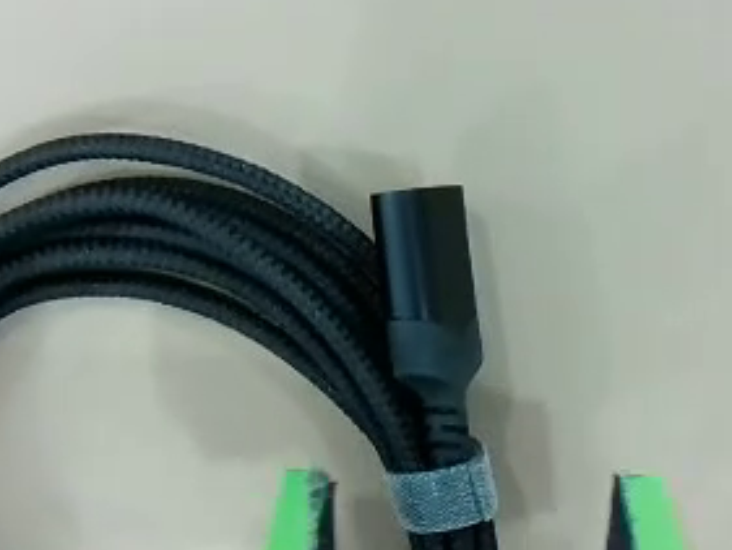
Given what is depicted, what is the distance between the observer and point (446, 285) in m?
0.150

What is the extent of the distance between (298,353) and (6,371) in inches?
2.32

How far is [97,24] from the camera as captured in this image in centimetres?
16.3

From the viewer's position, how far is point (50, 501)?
178mm

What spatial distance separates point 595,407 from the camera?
0.172m

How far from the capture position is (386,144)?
0.165 metres

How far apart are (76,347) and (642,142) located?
0.366ft

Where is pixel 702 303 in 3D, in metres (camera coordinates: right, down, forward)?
(0.063, 0.006, 0.168)

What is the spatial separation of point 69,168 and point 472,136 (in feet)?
0.241

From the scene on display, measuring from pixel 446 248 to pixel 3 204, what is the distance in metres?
0.083

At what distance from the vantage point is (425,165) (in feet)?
0.543

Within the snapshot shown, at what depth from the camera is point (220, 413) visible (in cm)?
17.4

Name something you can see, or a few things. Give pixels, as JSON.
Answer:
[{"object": "grey tie", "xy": [441, 499]}]

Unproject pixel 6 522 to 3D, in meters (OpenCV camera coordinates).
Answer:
(-0.074, 0.051, 0.180)

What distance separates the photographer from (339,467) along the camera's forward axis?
0.575 ft
